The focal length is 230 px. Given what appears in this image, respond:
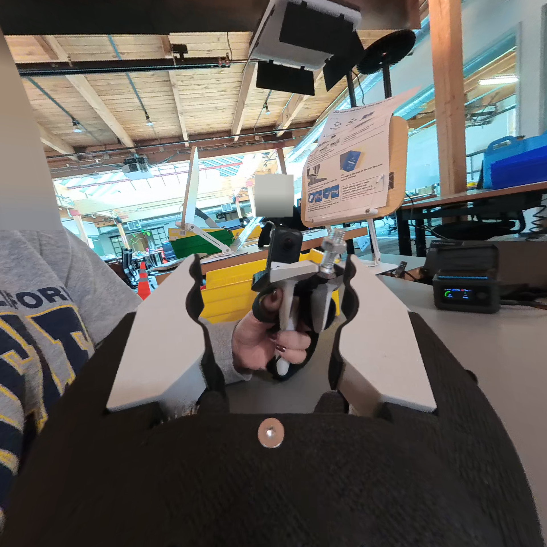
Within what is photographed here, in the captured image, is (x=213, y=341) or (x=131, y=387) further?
(x=213, y=341)

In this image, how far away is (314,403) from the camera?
23.6cm

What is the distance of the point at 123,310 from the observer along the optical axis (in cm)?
34.7

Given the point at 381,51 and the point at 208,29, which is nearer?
the point at 381,51

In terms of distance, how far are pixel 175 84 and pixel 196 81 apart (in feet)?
1.652

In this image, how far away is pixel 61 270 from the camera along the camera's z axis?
0.302 metres

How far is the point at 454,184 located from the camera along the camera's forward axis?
2374mm

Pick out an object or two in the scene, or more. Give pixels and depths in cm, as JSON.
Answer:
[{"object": "printed sheet", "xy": [352, 168], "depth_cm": 62.9}, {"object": "small screen", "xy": [464, 293], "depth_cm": 33.4}]

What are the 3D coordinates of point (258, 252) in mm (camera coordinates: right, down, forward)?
(-49, -68, 750)

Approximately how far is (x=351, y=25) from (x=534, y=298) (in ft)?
2.645

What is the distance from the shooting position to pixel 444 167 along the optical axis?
7.933 feet

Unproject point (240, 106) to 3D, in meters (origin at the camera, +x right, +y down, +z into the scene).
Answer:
(-0.672, -3.373, 4.648)

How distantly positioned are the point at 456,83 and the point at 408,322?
129.04 inches

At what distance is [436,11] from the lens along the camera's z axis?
2139 millimetres

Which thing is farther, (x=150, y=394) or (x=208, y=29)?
(x=208, y=29)

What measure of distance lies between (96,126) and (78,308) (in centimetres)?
585.6

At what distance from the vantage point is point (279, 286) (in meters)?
0.222

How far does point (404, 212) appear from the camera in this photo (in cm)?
201.8
